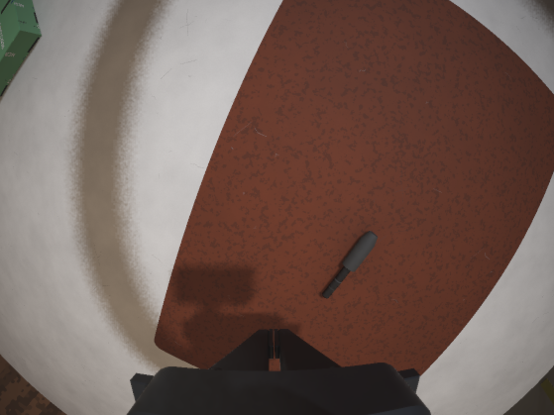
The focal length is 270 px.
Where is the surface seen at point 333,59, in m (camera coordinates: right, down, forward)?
(0.038, -0.098, 0.162)

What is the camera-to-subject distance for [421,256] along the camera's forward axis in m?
0.19

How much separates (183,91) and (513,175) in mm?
264

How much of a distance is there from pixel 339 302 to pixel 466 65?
0.686 feet

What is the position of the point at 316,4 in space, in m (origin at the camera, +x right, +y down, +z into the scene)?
(0.028, -0.141, 0.153)

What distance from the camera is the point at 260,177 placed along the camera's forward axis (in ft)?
0.61

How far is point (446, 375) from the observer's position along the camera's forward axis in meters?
0.22

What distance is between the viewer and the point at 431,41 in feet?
0.49

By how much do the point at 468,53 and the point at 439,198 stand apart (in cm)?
11.5

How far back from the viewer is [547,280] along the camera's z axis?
0.597ft

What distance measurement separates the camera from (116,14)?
16.3 cm

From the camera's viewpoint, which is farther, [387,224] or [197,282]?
[197,282]

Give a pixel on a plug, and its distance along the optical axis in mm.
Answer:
(352,260), 184 mm

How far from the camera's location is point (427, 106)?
0.16 meters

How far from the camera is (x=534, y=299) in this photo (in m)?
0.19

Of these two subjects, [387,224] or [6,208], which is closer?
[387,224]

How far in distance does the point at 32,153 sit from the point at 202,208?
208 millimetres
